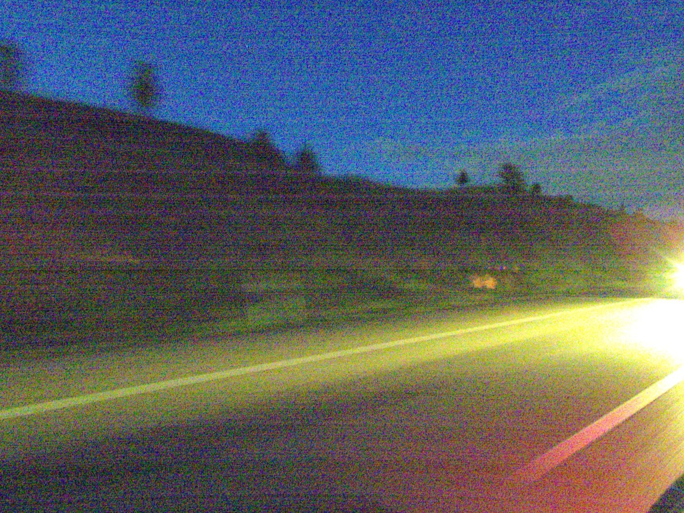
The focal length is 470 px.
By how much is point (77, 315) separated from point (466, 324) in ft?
29.0

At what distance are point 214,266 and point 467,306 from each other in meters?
8.23

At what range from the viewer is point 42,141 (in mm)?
17802

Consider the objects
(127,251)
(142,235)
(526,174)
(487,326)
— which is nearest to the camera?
(487,326)

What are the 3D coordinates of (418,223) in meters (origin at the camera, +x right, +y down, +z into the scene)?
(4.45, -1.90, 27.92)

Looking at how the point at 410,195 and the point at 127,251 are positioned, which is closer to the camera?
the point at 127,251

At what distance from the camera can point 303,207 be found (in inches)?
908

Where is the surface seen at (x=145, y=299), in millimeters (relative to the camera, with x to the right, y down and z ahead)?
(-5257, 1106, 12113)

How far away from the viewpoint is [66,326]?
9.63 meters

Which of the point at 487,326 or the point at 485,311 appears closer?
the point at 487,326

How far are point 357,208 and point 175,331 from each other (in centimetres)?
1772

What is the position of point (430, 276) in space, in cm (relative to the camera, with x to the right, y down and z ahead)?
(407, 89, 2199)

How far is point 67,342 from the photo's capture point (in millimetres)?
9151

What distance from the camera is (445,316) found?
12.3 metres

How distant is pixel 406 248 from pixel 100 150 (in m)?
14.7

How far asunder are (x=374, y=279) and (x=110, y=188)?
10.9 metres

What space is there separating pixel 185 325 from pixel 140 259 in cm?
395

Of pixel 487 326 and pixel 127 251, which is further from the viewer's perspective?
pixel 127 251

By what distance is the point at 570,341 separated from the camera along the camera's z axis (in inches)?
345

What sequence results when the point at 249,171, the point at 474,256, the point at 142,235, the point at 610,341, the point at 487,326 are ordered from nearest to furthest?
the point at 610,341
the point at 487,326
the point at 142,235
the point at 249,171
the point at 474,256

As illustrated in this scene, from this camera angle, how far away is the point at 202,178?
21.2 meters

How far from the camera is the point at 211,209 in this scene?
18.7 m

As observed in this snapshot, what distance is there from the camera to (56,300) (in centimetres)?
1078
